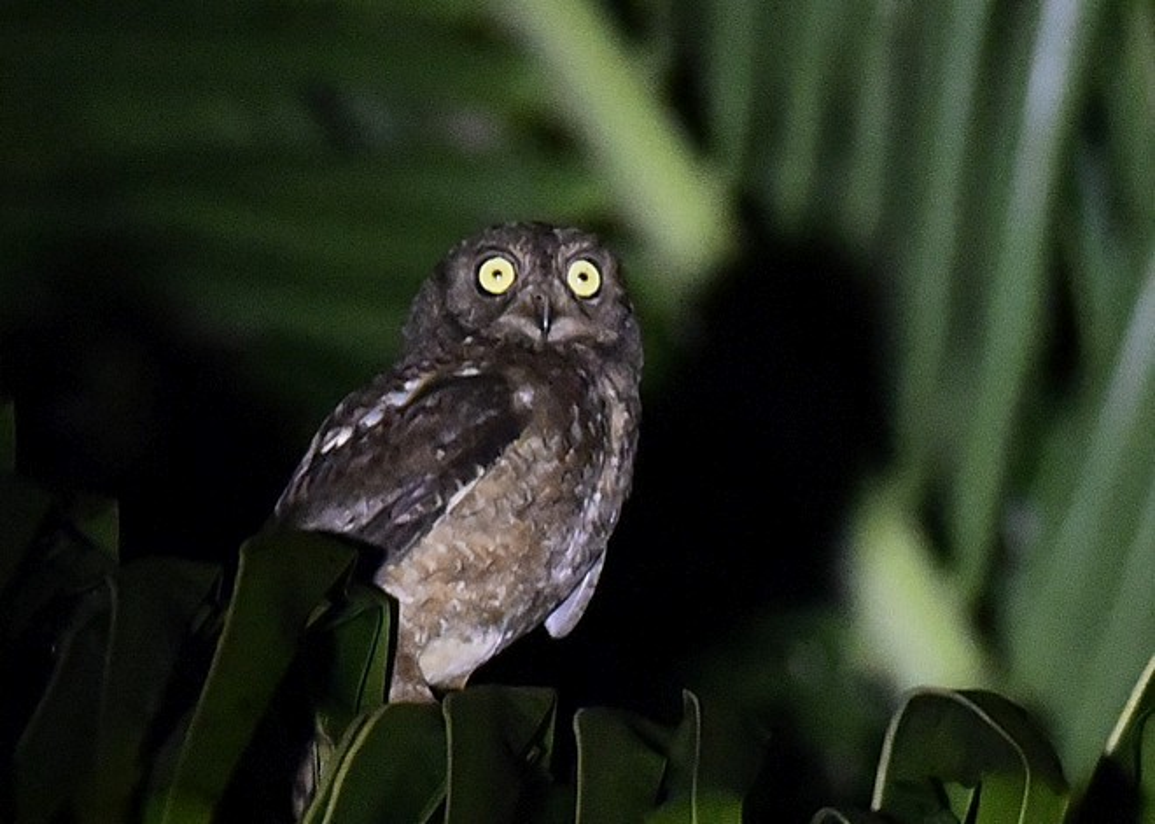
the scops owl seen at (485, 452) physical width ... 9.2 centimeters
